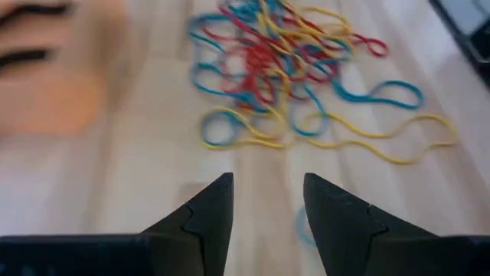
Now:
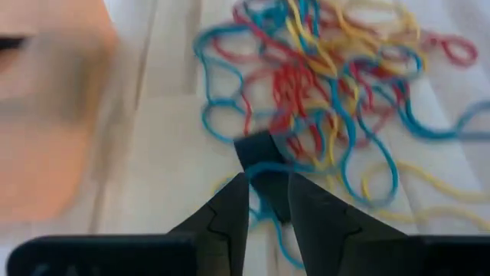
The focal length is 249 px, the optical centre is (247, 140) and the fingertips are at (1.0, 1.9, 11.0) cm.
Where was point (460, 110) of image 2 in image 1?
[374, 84]
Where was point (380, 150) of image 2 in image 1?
[316, 105]
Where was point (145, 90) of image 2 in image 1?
[148, 53]
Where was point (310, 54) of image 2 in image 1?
[273, 39]
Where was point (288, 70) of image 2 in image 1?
[256, 48]
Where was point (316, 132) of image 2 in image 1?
[273, 89]
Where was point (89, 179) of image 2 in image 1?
[102, 110]
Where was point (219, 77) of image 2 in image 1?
[205, 49]
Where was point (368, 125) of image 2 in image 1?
[310, 89]
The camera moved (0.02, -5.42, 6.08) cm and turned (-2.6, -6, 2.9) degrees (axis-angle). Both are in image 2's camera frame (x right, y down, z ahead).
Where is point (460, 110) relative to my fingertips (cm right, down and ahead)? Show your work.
In image 1: (374, 84)
Lens distortion: small
Without the rotation = (374, 84) rotated by (2.6, 6, -2.9) degrees = (407, 61)
Shift in x = 407 - 460 = -53 px
Pixels from centre = 407 - 247 = 160 px
Depth = (focal length * move right - pixels from centre * move ahead) / shift = (249 * 0.02 - 160 * 6.08) / (-53) = (4.98 - 972.8) / (-53) = -967.82 / (-53) = 18.3 cm
Right of the camera ~ 15.9 cm
Down from the camera ~ -2.2 cm
Offset = (right, down, depth) - fingertips = (15.9, -2.2, 18.3) - (1.0, 1.9, 11.0) = (14.9, -4.1, 7.3) cm
Would closing now pinch that exact spot? no
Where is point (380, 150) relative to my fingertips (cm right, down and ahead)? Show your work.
In image 1: (316, 105)
Lens distortion: small
Without the rotation = (316, 105) rotated by (2.6, 6, -2.9) degrees = (343, 88)
Shift in y = 88 - 150 = -62 px
Pixels from centre = 88 - 140 = -52 px
Depth = (focal length * move down - pixels from centre * move ahead) / shift = (249 * (-5.42) - (-52) * 6.08) / (-62) = (-1349.58 - (-316.16)) / (-62) = -1033.42 / (-62) = 16.7 cm
Right of the camera = (x - centre x) * depth / focal length = (380 - 247) * 16.7 / 249 = 8.9 cm
Down from the camera = (y - centre y) * depth / focal length = (150 - 140) * 16.7 / 249 = 0.7 cm
Offset = (right, down, depth) - fingertips = (8.9, 0.7, 16.7) - (1.0, 1.9, 11.0) = (7.9, -1.2, 5.7) cm
Would closing now pinch that exact spot? no
